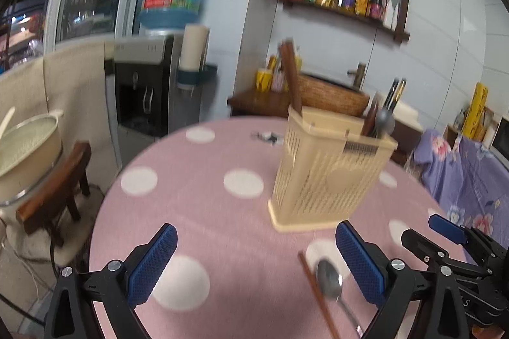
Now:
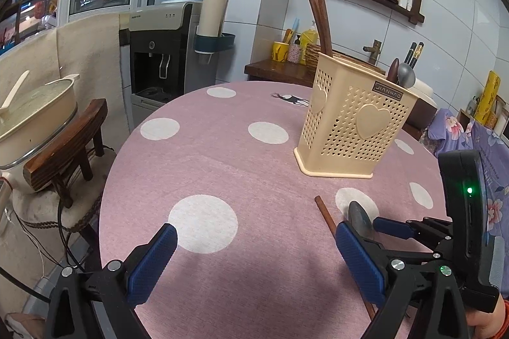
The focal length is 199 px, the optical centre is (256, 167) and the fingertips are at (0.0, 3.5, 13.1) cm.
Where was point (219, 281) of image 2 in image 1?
[195, 335]
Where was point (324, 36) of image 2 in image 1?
[293, 94]
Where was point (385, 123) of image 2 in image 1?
[358, 178]
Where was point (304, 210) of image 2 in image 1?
[273, 270]
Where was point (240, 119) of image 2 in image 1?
[218, 169]
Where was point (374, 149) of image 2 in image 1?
[348, 200]
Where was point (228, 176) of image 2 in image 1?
[202, 237]
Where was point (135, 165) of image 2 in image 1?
[118, 222]
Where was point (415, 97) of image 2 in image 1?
[392, 147]
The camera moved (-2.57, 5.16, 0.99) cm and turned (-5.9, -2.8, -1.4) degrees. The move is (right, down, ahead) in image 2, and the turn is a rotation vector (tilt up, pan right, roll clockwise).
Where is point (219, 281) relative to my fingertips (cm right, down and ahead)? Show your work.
Same point in image 1: (195, 335)
Lens distortion: too large to triangulate
Depth by eye ≈ 14.4 cm
Right of the camera ≈ -3.1 cm
Down from the camera ≈ 9.6 cm
From the fingertips = (right, down, depth) − fingertips = (-3.1, 9.6, 14.4) − (0.0, 3.5, 13.1) = (-3.1, 6.1, 1.3) cm
Between the fingers? no
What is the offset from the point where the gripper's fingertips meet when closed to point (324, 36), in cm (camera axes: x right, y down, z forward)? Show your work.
Same point in image 1: (293, 94)
Lens distortion: too large to triangulate
Depth by eye ≈ 18.9 cm
Right of the camera ≈ 8.1 cm
Down from the camera ≈ -15.6 cm
From the fingertips = (right, down, depth) − fingertips = (8.1, -15.6, 18.9) − (0.0, 3.5, 13.1) = (8.1, -19.1, 5.8) cm
Between the fingers? no
